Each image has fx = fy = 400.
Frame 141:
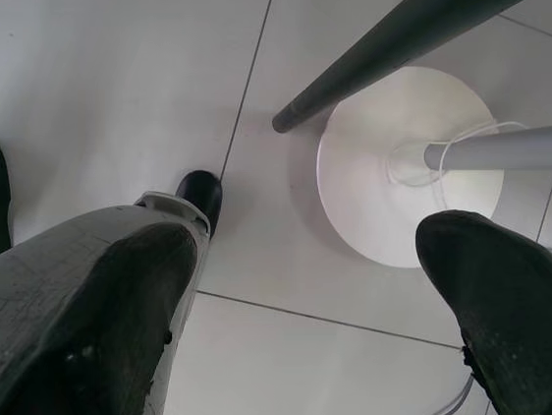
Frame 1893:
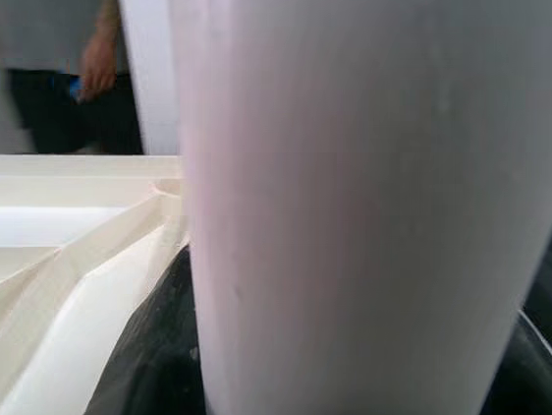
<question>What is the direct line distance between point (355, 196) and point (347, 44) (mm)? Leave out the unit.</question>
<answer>15</answer>
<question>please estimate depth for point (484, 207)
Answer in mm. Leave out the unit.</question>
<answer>44</answer>
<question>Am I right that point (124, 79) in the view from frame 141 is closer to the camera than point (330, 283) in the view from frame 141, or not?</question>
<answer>yes</answer>
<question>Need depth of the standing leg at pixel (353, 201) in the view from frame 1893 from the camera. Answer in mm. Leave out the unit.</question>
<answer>43</answer>
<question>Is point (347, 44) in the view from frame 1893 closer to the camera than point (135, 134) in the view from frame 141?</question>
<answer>yes</answer>
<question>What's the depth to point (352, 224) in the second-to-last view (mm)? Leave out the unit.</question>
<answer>590</answer>
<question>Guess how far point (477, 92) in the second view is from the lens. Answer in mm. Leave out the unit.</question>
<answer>37</answer>
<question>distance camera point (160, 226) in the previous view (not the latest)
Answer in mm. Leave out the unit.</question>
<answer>91</answer>
